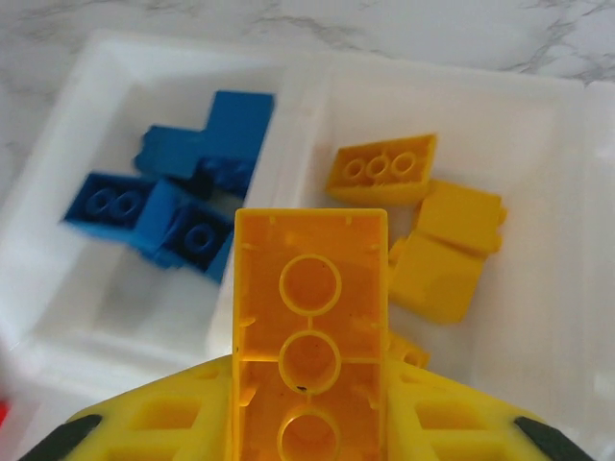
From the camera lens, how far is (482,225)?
190 mm

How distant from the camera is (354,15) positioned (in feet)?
0.944

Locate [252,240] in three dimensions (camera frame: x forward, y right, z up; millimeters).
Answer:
(76, -11, -1)

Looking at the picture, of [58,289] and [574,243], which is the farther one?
[58,289]

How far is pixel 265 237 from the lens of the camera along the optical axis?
76 mm

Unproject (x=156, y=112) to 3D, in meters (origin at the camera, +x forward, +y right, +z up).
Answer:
(0.226, -0.091, 0.073)

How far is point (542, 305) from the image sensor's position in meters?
0.150

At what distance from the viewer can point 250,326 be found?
74mm

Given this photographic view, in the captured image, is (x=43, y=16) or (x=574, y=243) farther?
(x=43, y=16)

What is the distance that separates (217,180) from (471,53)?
0.204 m

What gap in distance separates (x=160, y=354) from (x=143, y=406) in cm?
16.5

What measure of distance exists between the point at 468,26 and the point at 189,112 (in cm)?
21.1

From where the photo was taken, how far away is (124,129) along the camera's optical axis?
0.219 metres

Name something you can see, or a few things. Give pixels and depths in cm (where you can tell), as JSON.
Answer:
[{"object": "long yellow plastic brick", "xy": [308, 317], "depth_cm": 7.3}, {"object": "clear whitish plastic three-compartment tray", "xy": [293, 106]}]

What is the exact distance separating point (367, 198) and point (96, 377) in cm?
16.6

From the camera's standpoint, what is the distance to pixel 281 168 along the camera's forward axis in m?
0.159

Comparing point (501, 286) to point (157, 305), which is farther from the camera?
point (157, 305)

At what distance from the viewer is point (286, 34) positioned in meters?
0.288
